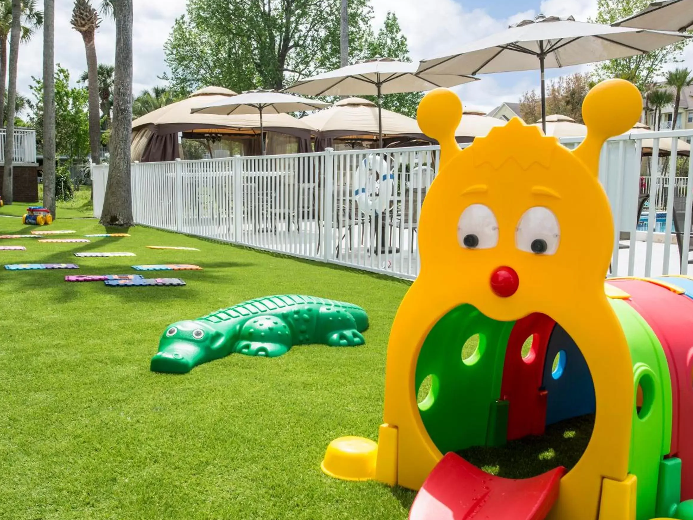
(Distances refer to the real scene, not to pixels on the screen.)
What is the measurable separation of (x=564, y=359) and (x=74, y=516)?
2508 millimetres

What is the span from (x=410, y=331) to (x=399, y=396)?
282mm

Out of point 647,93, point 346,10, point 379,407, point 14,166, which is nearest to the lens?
point 379,407

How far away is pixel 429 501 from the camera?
2334 millimetres

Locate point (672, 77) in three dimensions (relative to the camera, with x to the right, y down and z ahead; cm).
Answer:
(1827, -1020, 3622)

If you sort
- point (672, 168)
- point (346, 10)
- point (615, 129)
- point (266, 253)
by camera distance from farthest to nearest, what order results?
point (346, 10) > point (266, 253) > point (672, 168) > point (615, 129)

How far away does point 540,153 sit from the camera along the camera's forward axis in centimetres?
217

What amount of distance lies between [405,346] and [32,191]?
91.7ft

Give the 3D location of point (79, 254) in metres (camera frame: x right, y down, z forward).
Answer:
(-3.95, -0.07, 9.84)

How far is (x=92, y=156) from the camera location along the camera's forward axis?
26.0m

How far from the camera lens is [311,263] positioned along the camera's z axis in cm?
1001

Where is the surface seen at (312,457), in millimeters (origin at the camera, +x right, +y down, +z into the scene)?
(-151, 880, 2894)

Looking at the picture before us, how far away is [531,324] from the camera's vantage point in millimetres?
3147

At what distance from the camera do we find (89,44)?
28819mm

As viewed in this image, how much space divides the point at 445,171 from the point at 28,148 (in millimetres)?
27808

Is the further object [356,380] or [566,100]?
[566,100]

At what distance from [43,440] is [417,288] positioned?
184cm

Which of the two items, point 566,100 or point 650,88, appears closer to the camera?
point 650,88

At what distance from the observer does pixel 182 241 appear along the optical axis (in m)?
13.1

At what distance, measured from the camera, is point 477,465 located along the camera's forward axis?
2.91 meters

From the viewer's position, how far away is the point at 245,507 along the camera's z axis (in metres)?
2.41

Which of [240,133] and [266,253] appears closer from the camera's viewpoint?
[266,253]

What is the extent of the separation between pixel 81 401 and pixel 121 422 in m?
0.41
